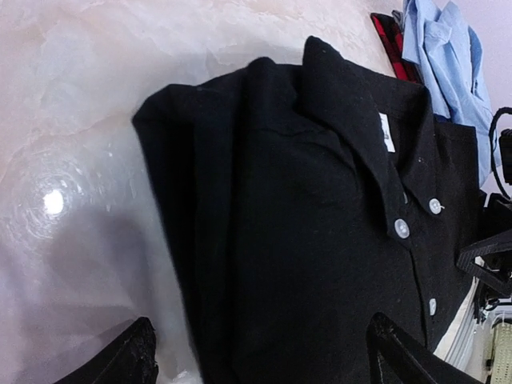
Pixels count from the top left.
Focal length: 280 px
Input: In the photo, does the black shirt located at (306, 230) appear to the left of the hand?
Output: no
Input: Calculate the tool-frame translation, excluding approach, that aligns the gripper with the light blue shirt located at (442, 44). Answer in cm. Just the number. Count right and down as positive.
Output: 20.4, -13.1
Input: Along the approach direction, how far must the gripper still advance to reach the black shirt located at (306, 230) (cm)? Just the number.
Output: 2.8
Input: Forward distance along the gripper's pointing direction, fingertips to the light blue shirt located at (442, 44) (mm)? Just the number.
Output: 220
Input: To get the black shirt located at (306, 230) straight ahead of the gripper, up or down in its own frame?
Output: up
